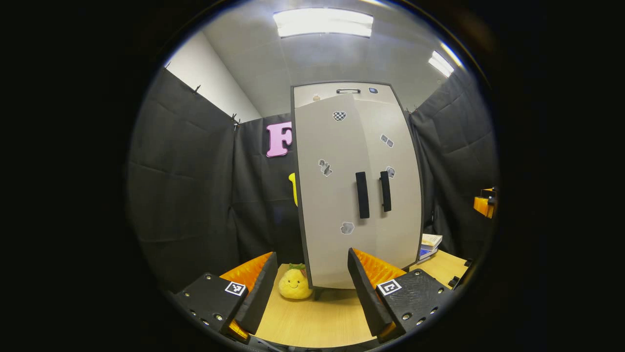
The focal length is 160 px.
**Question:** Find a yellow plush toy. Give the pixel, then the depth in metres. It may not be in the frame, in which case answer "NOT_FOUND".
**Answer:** (294, 282), 0.57 metres

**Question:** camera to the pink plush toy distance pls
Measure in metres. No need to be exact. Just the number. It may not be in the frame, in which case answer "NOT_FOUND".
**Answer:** NOT_FOUND

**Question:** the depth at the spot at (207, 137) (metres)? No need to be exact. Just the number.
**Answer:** 1.03

